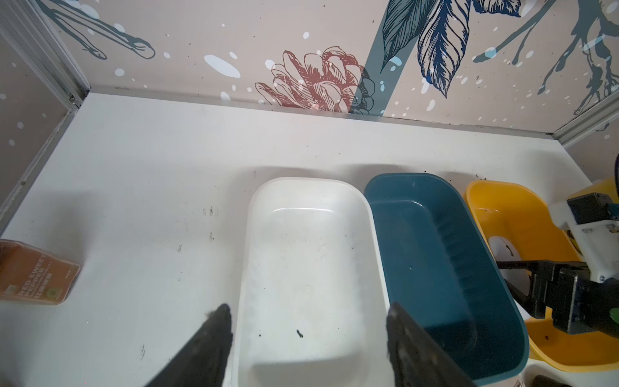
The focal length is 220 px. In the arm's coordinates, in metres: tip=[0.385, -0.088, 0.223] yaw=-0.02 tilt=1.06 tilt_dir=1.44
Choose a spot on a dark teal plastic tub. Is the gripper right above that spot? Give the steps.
Dark teal plastic tub: at (443, 280)
Where the gripper would land: (274, 331)
Error right in the image ≈ 0.254 m
Error up in the image ≈ 0.064 m
Image right, in the arm's axes = (cos(yaw), sin(yaw)) = (cos(-0.02), sin(-0.02)) = (1.000, -0.020)
Image up, in the arm's axes = (-sin(yaw), cos(yaw)) = (0.020, 1.000)
Move = error right · image right + error up · image up = 0.254 · (1.000, -0.020) + 0.064 · (0.020, 1.000) = (0.255, 0.059) m
Target = tip + move = (0.385, -0.088) + (0.255, 0.059) = (0.640, -0.029) m
Distance to move = √(0.255² + 0.059²) = 0.262 m
Lined up (within 0.02 m)? 0.262 ≥ 0.02, so no
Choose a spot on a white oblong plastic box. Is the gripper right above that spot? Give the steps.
White oblong plastic box: at (312, 282)
Where the gripper would land: (274, 331)
Error right in the image ≈ 0.048 m
Error up in the image ≈ 0.054 m
Image right, in the arm's axes = (cos(yaw), sin(yaw)) = (cos(-0.02), sin(-0.02)) = (1.000, -0.020)
Image up, in the arm's axes = (-sin(yaw), cos(yaw)) = (0.020, 1.000)
Move = error right · image right + error up · image up = 0.048 · (1.000, -0.020) + 0.054 · (0.020, 1.000) = (0.049, 0.053) m
Target = tip + move = (0.385, -0.088) + (0.049, 0.053) = (0.434, -0.035) m
Distance to move = √(0.049² + 0.053²) = 0.072 m
Lined up (within 0.02 m)? 0.072 ≥ 0.02, so no
